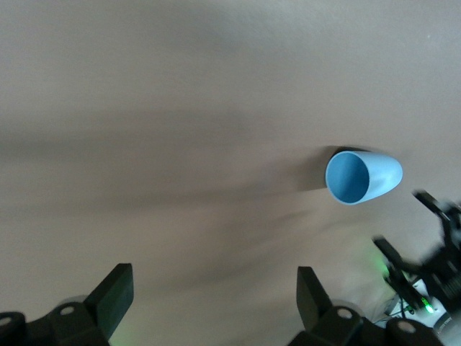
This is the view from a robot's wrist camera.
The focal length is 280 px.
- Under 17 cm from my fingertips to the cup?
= No.
